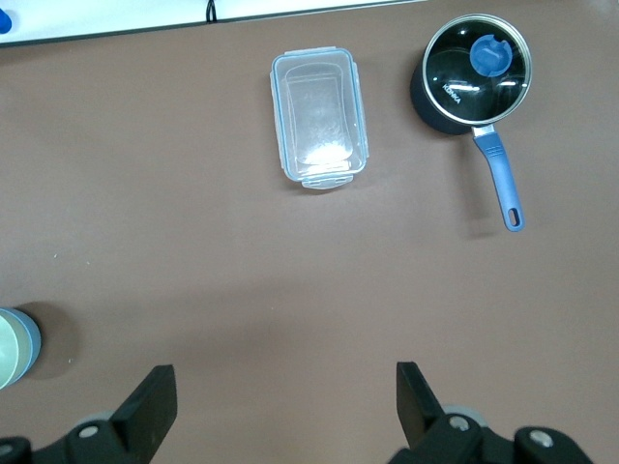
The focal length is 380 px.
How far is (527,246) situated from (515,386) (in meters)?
0.25

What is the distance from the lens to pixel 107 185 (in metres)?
0.66

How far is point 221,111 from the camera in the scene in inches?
25.88

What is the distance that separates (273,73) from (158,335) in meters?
0.49

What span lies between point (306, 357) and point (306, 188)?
0.30 m

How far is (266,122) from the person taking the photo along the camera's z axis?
2.161 feet

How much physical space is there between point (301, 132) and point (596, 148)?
531 millimetres

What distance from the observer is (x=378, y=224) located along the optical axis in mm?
663

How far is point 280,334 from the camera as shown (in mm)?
661

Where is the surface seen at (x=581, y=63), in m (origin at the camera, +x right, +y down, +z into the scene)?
(0.482, -0.304, 0.663)

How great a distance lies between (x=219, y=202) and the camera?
0.66 meters

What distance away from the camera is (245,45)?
0.66 metres

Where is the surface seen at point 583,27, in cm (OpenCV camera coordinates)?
(48.4, -36.7, 66.2)

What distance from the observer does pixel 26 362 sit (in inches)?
23.57

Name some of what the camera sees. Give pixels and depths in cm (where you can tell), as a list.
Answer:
- blue handle (491, 57): 57.3 cm
- clear lidded box (319, 118)
